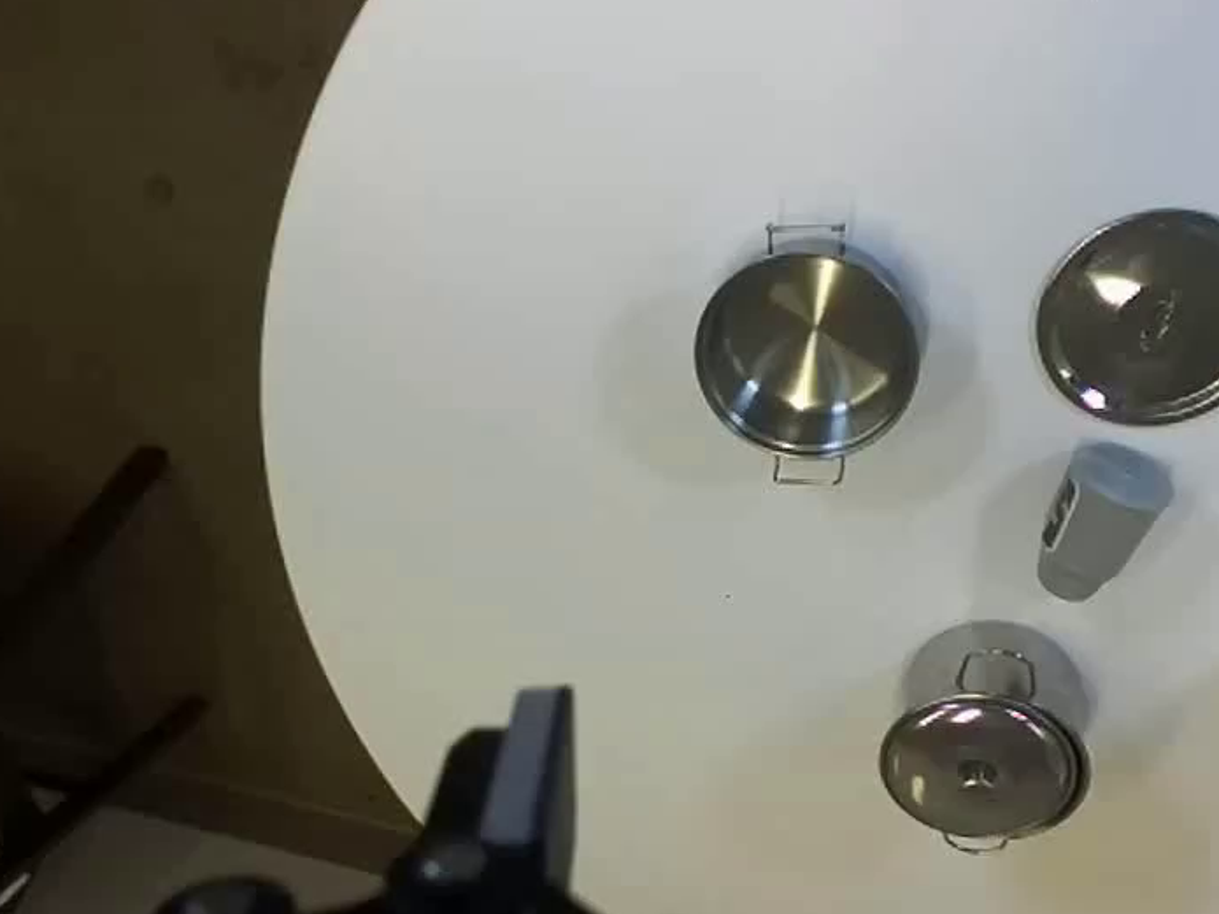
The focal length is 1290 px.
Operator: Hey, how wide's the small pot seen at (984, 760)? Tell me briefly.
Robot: Probably around 3.7 inches.
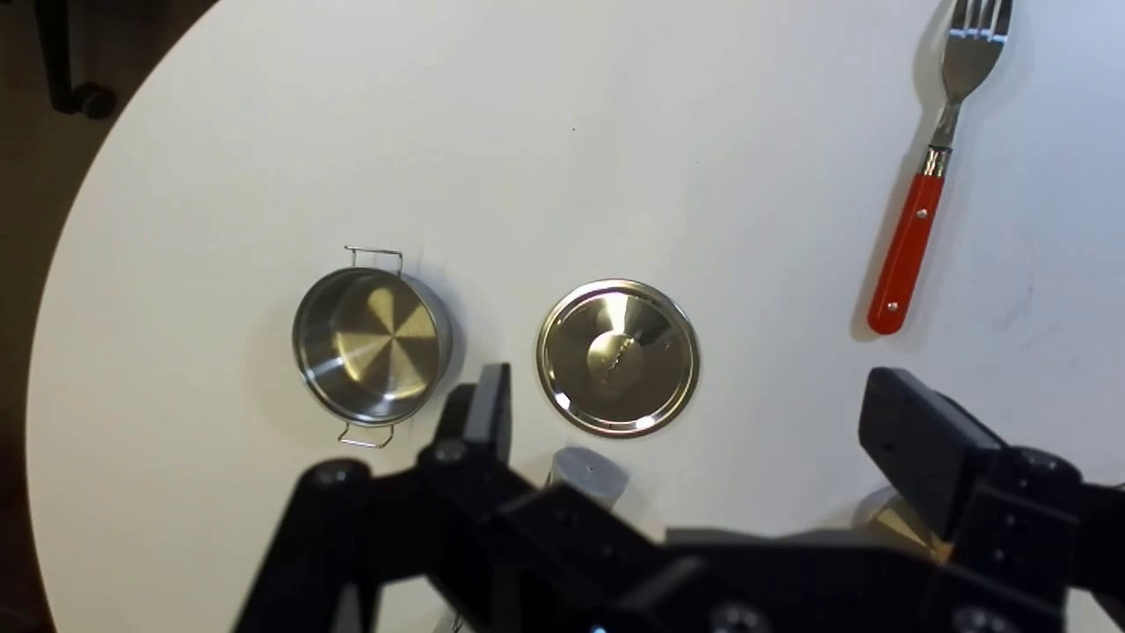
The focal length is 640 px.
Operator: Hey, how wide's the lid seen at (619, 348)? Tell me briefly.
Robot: Probably around 3.9 inches.
